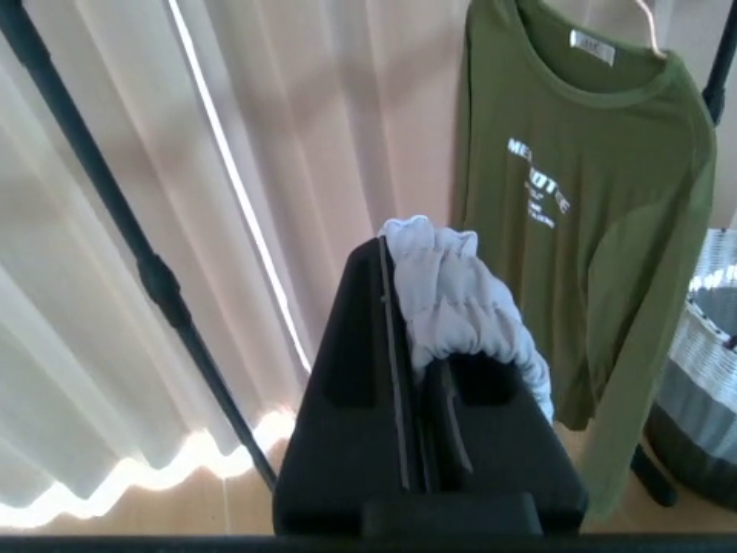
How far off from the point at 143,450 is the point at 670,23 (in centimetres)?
136.5

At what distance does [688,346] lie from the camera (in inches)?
33.10

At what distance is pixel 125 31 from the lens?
0.60 meters

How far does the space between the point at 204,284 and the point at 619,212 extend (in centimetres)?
69.3

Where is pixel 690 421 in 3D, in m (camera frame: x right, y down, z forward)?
(0.597, 0.269, 0.914)

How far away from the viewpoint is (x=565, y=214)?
591mm

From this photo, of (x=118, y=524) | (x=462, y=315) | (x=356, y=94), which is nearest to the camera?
(x=462, y=315)

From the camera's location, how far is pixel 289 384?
109.9 cm

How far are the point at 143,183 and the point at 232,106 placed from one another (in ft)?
0.60

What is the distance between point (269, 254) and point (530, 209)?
44.9cm

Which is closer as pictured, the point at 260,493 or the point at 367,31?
the point at 367,31

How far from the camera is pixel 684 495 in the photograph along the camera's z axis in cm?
102.8

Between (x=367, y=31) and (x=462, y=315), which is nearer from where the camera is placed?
(x=462, y=315)

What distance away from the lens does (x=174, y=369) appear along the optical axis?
1.01 metres

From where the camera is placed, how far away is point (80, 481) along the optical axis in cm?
113.4

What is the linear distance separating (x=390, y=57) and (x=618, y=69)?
1.205 feet

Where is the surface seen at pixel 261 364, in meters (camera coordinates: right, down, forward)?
(-0.233, 0.192, 1.080)

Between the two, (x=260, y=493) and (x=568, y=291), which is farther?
(x=260, y=493)

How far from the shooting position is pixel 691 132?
0.41 metres

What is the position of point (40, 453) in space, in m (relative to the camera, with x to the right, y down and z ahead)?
(-0.699, 0.378, 1.032)

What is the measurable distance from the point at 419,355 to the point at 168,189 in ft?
2.47

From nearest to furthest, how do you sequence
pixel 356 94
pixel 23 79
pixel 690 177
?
pixel 690 177, pixel 23 79, pixel 356 94

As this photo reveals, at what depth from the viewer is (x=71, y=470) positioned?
1103mm
